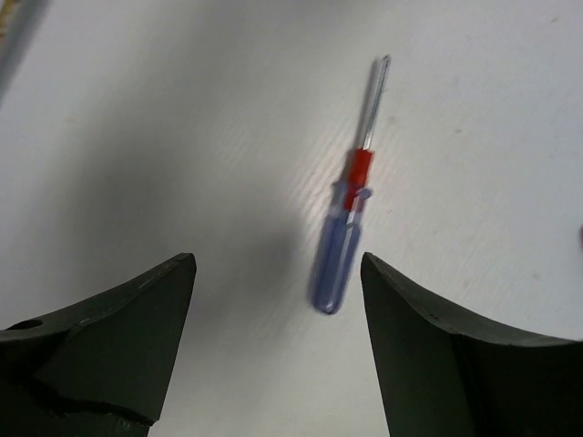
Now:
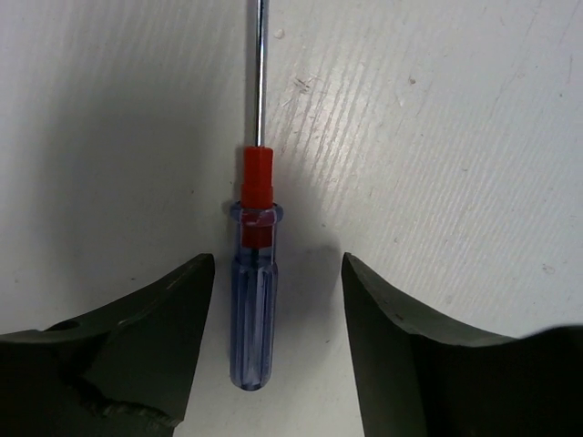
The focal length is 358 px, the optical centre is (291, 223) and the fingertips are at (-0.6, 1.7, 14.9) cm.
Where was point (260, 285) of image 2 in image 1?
[347, 238]
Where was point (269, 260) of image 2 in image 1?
[357, 223]
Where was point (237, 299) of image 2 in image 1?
[332, 245]
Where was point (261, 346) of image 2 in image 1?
[341, 282]
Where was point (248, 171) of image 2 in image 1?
[357, 163]
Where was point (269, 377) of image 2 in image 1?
[340, 307]
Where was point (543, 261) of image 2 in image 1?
[535, 270]
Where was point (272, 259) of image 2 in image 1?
[360, 222]
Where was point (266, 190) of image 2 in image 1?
[364, 177]
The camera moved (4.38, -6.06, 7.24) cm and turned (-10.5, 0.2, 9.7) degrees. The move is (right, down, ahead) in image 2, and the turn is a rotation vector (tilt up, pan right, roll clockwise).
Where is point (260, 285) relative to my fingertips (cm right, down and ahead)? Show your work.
In image 1: (347, 238)
Lens distortion: small
With the camera's turn undone = (347, 238) rotated by (10.5, -0.2, -9.7) degrees = (343, 163)
Shift in y = 163 - 285 = -122 px
Pixels from centre = 163 - 223 = -60 px
Depth = (focal length * move down - pixels from centre * move ahead) / shift = (358 * (-6.06) - (-60) * 7.24) / (-122) = (-2169.48 - (-434.4)) / (-122) = -1735.08 / (-122) = 14.2 cm
Right of the camera = (x - centre x) * depth / focal length = (260 - 291) * 14.2 / 358 = -1.2 cm
Down from the camera = (y - centre y) * depth / focal length = (285 - 223) * 14.2 / 358 = 2.5 cm
From the fingertips = (right, down, depth) - fingertips = (-1.2, 2.5, 14.2) - (-0.6, 1.7, 14.9) = (-0.6, 0.8, -0.7) cm
Would the fingertips close on that exact spot? yes
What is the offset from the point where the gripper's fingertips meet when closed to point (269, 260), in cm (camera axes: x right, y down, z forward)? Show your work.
In image 1: (357, 223)
Lens distortion: small
With the camera's turn undone = (357, 223) rotated by (10.5, -0.2, -9.7) degrees = (350, 146)
Shift in y = 146 - 260 = -114 px
Pixels from centre = 146 - 223 = -77 px
Depth = (focal length * move down - pixels from centre * move ahead) / shift = (358 * (-6.06) - (-77) * 7.24) / (-114) = (-2169.48 - (-557.48)) / (-114) = -1612 / (-114) = 14.1 cm
Right of the camera = (x - centre x) * depth / focal length = (269 - 291) * 14.1 / 358 = -0.9 cm
Down from the camera = (y - centre y) * depth / focal length = (260 - 223) * 14.1 / 358 = 1.5 cm
From the fingertips = (right, down, depth) - fingertips = (-0.9, 1.5, 14.1) - (-0.6, 1.7, 14.9) = (-0.3, -0.2, -0.8) cm
Would the fingertips close on that exact spot? yes
